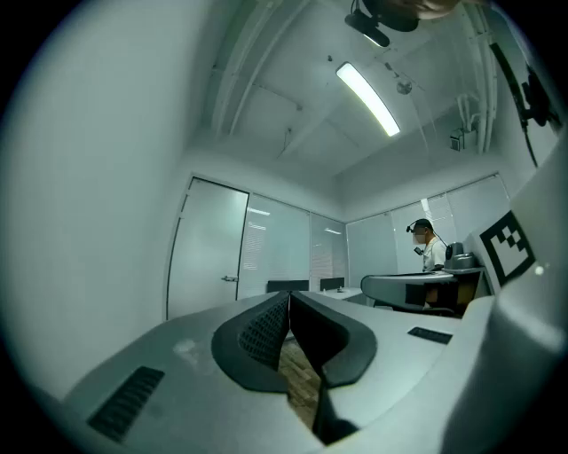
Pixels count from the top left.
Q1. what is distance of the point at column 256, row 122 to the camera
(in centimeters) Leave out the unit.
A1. 204.4

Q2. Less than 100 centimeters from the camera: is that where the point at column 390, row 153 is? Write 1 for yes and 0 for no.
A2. 0

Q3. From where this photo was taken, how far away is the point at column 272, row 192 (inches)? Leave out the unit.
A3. 90.9

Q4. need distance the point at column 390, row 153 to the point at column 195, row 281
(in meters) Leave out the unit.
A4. 4.399

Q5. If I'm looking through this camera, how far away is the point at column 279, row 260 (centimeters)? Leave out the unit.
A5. 212.8

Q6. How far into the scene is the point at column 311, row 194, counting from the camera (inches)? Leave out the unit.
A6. 112.3

